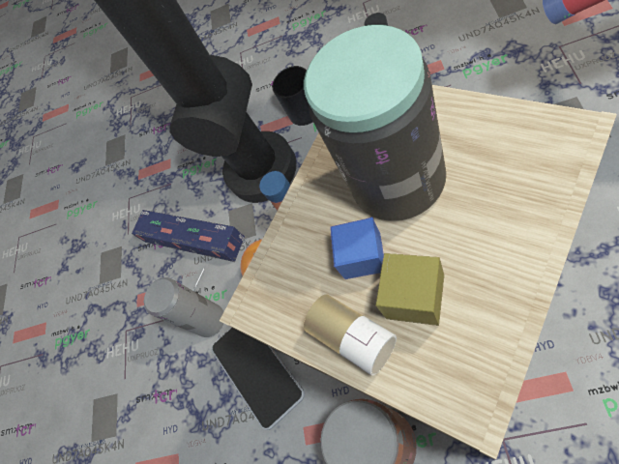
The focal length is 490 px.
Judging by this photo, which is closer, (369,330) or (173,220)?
(369,330)

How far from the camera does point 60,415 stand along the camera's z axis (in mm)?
768

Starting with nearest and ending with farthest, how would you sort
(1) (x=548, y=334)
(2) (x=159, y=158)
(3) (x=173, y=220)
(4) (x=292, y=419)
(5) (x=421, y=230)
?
(5) (x=421, y=230), (1) (x=548, y=334), (4) (x=292, y=419), (3) (x=173, y=220), (2) (x=159, y=158)

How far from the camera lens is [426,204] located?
0.383 meters

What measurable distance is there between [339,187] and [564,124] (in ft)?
0.617

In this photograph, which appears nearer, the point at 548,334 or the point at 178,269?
the point at 548,334

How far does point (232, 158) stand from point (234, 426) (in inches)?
15.16

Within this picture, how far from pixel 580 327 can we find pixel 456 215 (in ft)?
1.012

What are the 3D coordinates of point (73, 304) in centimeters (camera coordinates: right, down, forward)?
(-41.3, 12.8, 85.1)

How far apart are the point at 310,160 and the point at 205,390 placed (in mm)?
415

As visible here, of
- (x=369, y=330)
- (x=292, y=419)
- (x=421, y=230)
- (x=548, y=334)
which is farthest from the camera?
(x=292, y=419)

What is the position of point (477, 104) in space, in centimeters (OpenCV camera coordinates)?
(14.6, -11.0, 42.2)

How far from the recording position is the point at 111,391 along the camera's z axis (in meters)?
0.754

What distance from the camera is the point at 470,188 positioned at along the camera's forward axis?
392 mm

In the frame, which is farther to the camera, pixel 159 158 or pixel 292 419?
pixel 159 158

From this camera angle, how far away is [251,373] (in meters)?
0.682

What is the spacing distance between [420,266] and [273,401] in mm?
398

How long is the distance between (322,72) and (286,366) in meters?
0.473

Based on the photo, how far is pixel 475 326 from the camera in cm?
34.8

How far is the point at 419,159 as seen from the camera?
0.330 metres

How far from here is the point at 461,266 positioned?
0.369 m

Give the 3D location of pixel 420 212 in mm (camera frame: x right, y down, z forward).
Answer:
(88, -16, 388)

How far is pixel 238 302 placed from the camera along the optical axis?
0.419 meters
